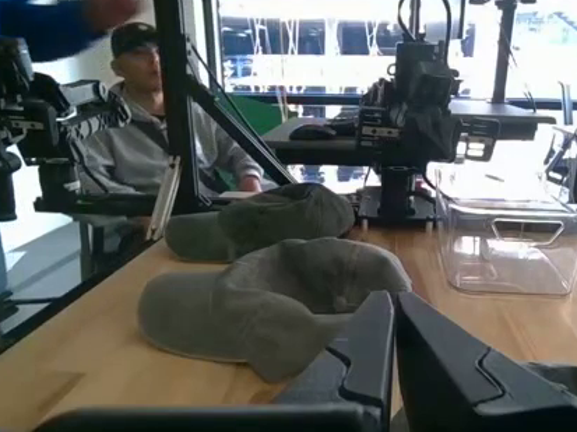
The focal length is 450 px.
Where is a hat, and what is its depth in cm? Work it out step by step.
Position in the image: (259, 313)
Endpoints: (157, 345), (406, 275)
Size in pixels = sqrt((406 - 157)^2 + (345 - 275)^2) = 259 px
Physical size: about 24.3 cm
Distance = focal length * physical size / size in pixels = 450 * 24.3 / 259 = 42.2 cm
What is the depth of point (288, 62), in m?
3.548
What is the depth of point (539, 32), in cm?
345.9
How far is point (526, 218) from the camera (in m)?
0.501
